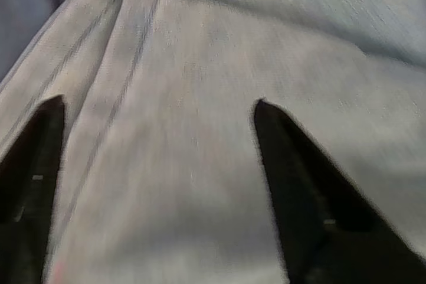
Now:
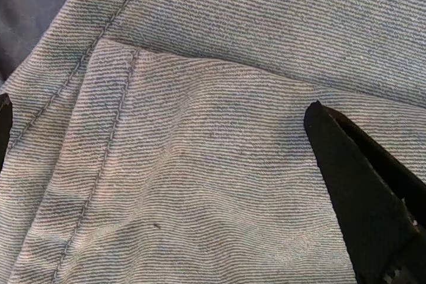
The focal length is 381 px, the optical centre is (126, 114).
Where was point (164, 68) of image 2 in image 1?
[177, 4]
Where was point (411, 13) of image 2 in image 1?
out of view
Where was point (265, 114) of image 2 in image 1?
[241, 41]
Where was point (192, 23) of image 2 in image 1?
out of view
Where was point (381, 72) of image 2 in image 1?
[314, 14]
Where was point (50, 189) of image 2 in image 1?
[91, 92]
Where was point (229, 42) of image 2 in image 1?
out of view
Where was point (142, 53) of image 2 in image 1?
out of view
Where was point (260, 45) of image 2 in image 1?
out of view
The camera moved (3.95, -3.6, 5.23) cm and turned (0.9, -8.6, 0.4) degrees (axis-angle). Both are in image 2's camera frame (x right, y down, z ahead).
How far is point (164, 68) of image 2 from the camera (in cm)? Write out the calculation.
Match in image 1: (177, 4)
Lens distortion: small
Corrected for the turn = (177, 4) rotated by (-0.9, 8.6, -0.4) degrees = (236, 6)
Disparity in x = 236 - 164 = 72 px
Pixels from centre = 236 - 126 = 110 px
Depth = (focal length * move right - pixels from centre * move ahead) / disparity = (381 * 3.95 - 110 * 5.23) / 72 = (1504.95 - 575.3) / 72 = 929.65 / 72 = 12.9 cm
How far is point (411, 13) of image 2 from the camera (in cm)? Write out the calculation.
Match in image 1: out of view, so can't triangulate
Depth ~ 12.4 cm
